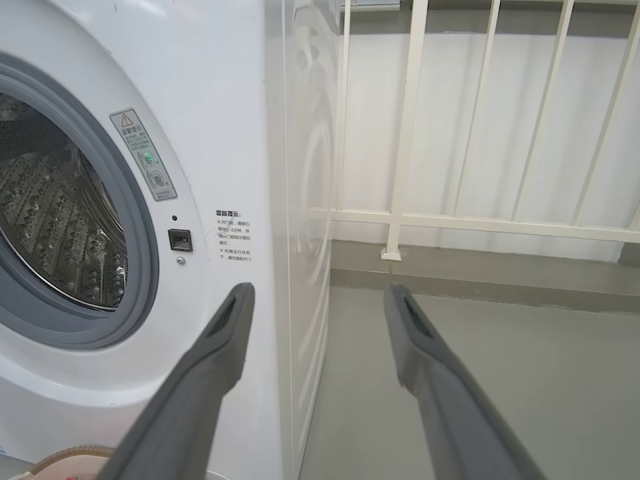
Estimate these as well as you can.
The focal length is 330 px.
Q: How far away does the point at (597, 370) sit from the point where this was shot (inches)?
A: 31.0 in
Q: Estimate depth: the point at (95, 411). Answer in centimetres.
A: 40.6 cm
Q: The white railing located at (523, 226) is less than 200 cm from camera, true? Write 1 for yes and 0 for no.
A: 1
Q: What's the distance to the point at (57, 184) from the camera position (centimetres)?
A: 61.0 cm
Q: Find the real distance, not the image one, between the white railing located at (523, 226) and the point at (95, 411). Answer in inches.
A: 46.7 in
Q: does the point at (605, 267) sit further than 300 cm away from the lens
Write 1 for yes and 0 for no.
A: 0
